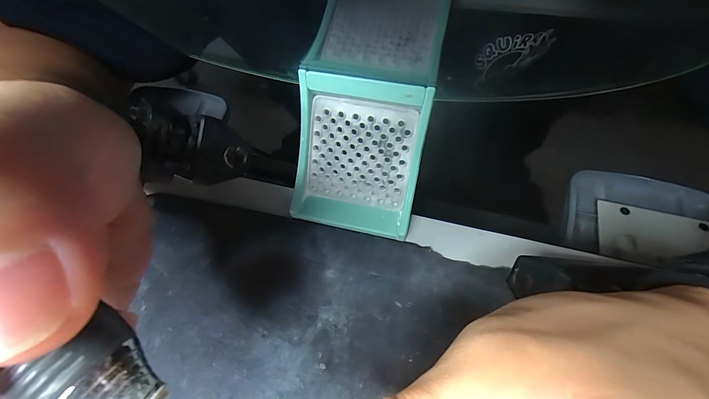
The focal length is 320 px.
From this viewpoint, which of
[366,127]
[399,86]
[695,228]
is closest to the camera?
[399,86]

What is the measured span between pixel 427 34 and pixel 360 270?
0.480 ft

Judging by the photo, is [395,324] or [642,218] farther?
[642,218]

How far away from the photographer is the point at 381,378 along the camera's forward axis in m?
0.160

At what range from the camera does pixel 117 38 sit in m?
0.243

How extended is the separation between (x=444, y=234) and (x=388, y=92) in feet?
0.334

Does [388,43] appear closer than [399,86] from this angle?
No

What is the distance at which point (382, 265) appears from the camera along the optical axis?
0.628 feet

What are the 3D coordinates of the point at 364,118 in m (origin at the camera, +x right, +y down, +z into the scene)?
(0.006, -0.047, 0.186)

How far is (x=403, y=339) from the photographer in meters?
0.171

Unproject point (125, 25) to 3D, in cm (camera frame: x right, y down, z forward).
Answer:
(-17.3, -13.1, 23.9)

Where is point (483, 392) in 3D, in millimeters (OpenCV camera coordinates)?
(29, 44, 71)

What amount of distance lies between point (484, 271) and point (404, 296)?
1.95 inches

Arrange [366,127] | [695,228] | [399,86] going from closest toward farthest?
[399,86] → [366,127] → [695,228]

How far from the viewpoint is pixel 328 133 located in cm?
19.4

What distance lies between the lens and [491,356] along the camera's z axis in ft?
0.250

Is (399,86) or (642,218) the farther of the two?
(642,218)

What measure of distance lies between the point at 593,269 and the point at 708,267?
0.164ft

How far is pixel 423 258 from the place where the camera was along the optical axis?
0.191 meters

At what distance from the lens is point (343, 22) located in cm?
19.7

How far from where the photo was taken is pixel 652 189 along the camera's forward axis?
0.294 meters

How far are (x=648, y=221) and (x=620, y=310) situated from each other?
10.51 inches

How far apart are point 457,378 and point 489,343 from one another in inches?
0.47
